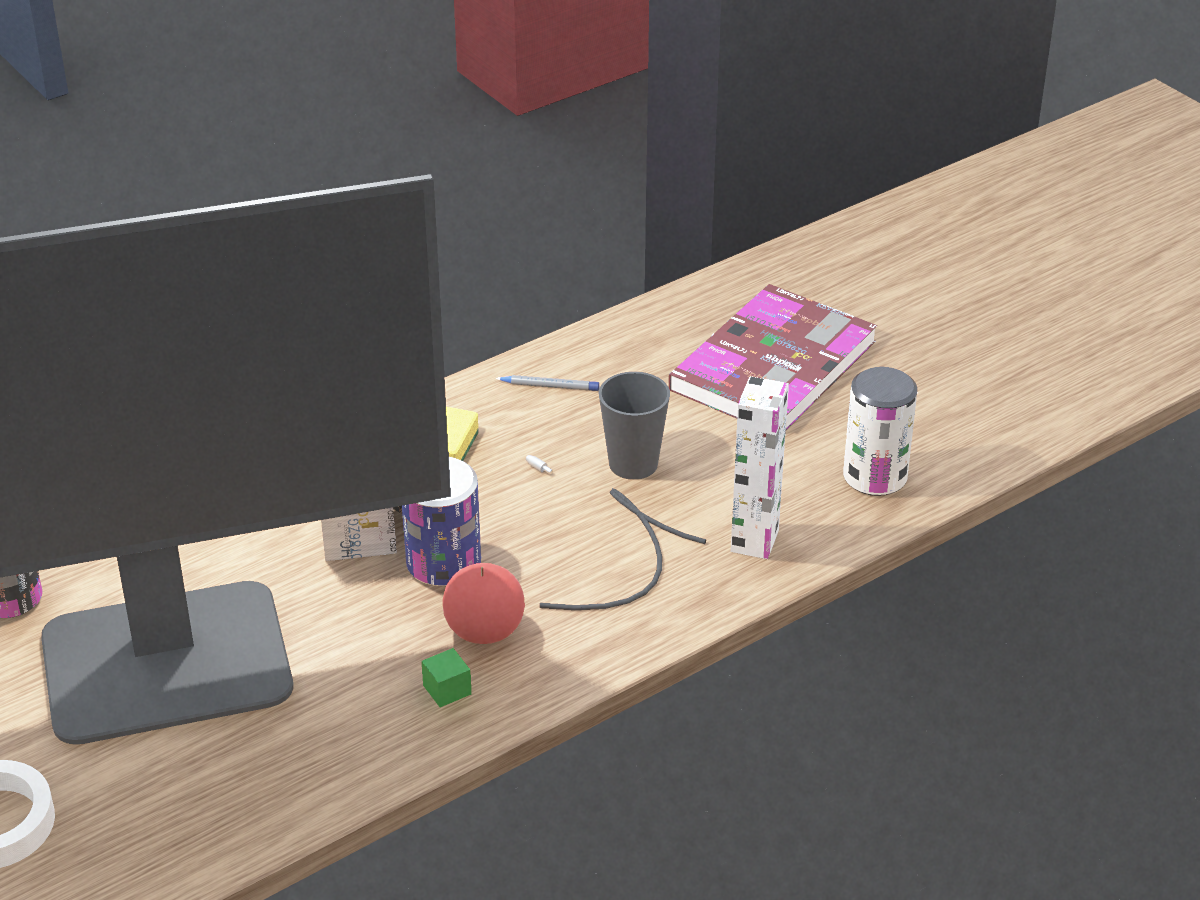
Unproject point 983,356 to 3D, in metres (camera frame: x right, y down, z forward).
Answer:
(0.425, -0.104, 2.446)

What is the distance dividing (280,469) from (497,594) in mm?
239

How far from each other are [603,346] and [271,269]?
688mm

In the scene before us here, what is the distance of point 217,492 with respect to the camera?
1959mm

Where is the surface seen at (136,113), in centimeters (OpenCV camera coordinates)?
(-94.0, -68.3, 448.2)

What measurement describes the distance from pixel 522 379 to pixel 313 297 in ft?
1.851

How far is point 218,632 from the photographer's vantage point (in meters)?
2.092

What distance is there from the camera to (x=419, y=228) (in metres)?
1.845

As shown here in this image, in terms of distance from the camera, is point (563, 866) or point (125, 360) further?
point (563, 866)

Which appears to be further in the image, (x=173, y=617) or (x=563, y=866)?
(x=563, y=866)

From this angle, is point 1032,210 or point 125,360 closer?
point 125,360

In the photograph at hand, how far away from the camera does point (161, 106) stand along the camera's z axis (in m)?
4.503

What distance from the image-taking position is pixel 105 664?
6.753 feet

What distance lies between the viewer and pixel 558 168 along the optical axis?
4321 millimetres

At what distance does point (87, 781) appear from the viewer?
1.959 m

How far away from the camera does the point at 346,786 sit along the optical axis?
1955 mm

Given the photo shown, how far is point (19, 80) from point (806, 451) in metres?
2.784
